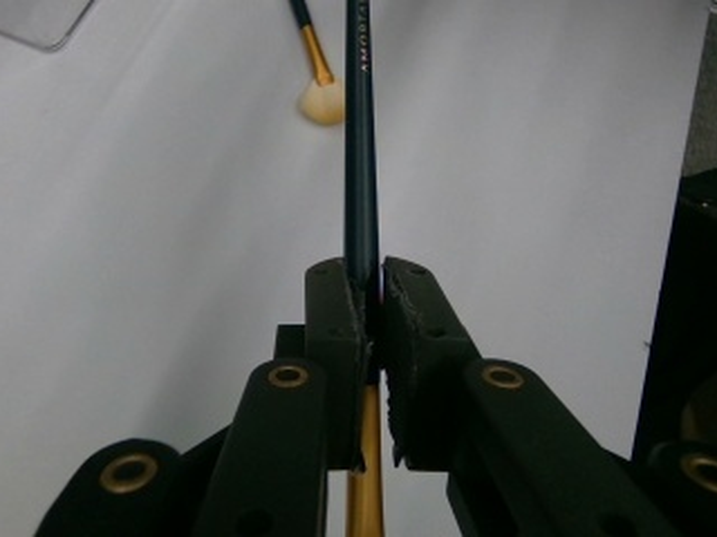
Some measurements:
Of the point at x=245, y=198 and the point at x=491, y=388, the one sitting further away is the point at x=245, y=198.
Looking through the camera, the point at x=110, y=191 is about twenty-one centimetres away.
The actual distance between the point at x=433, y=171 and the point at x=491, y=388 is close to eighteen centimetres.
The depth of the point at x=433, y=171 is twenty-three centimetres.
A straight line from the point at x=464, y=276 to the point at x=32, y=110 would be twenty-two centimetres long.
